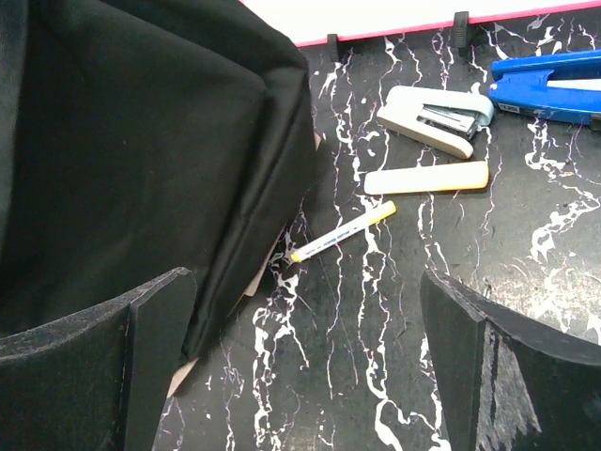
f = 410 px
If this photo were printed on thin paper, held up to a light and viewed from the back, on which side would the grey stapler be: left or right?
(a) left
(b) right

(a) left

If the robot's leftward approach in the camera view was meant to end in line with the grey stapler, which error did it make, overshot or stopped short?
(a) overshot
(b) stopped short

(a) overshot

